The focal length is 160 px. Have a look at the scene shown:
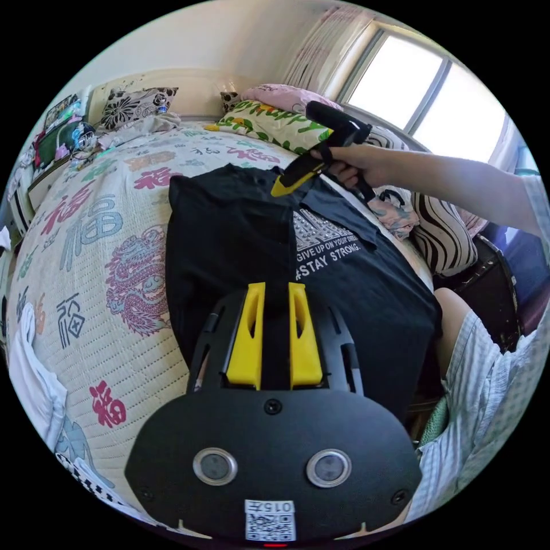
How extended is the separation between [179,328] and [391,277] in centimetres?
42.1

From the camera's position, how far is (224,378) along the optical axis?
2.38 inches

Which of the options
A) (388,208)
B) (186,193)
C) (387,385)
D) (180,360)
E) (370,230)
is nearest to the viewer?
(180,360)

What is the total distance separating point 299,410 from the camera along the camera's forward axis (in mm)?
44

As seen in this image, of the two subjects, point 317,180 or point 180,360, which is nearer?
point 180,360

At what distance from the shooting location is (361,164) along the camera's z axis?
0.17 m

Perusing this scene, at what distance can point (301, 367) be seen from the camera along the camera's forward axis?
6.4cm

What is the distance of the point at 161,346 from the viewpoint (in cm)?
13.7

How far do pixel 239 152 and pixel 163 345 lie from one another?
0.70m

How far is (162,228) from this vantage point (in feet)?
0.71

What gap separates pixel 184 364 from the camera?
139 millimetres

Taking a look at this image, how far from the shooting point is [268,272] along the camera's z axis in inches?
8.89

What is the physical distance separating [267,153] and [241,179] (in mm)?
430

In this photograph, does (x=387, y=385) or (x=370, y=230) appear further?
(x=370, y=230)

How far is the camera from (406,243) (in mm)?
585

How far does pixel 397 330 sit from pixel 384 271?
0.14 m

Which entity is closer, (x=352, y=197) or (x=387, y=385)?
(x=387, y=385)

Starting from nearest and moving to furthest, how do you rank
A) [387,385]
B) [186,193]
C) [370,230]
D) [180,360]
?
[180,360], [387,385], [186,193], [370,230]

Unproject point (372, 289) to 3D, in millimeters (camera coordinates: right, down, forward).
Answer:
(189, 19, 289)

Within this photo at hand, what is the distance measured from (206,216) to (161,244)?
92 millimetres

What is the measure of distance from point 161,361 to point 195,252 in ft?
0.48

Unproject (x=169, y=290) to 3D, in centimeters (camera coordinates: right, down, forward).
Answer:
(-12.8, 1.2, 16.2)

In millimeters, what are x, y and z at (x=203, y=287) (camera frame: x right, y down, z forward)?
(-91, 9, 181)
